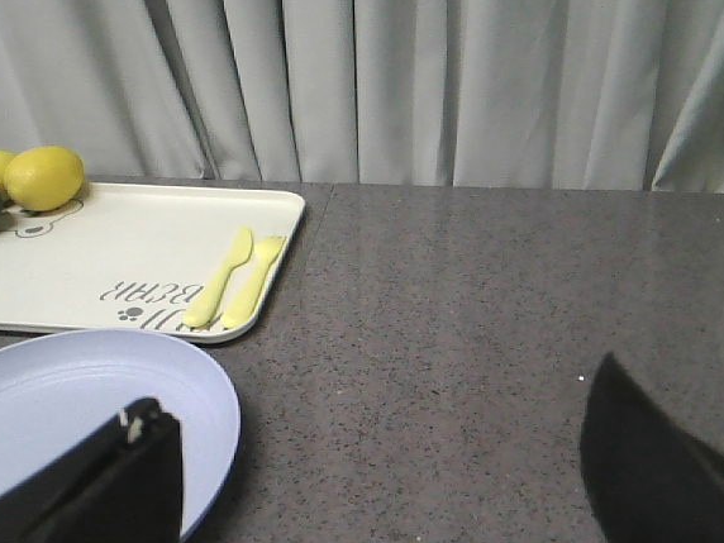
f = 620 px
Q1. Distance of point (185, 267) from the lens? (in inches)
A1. 22.8

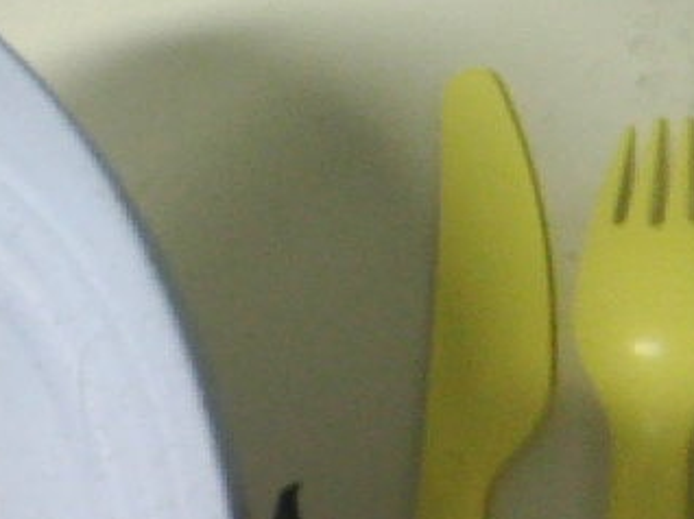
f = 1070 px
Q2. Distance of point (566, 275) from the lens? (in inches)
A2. 7.8

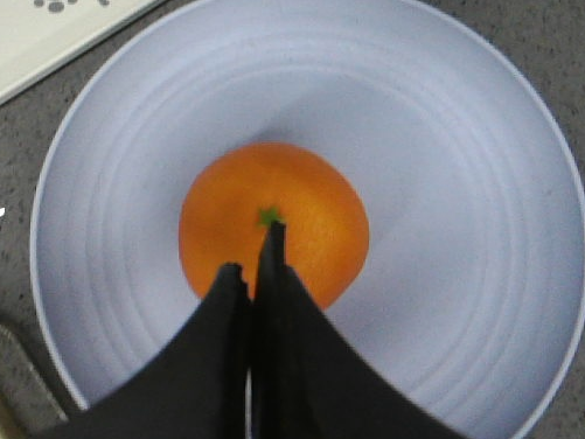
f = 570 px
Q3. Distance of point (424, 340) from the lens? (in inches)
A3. 10.1

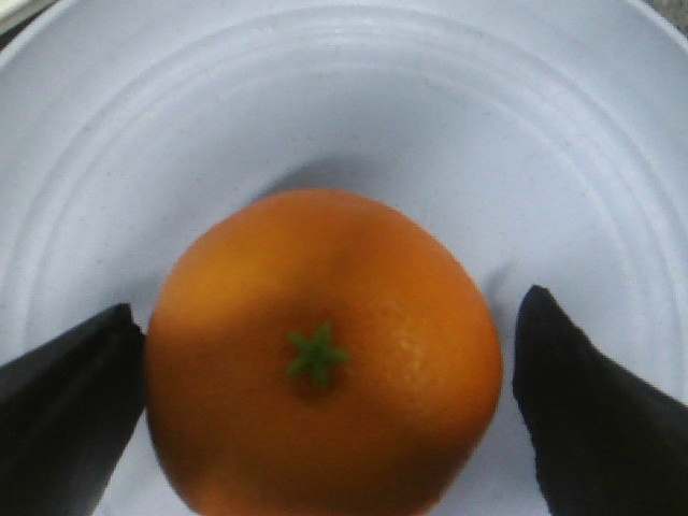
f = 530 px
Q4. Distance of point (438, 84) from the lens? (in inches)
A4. 6.3

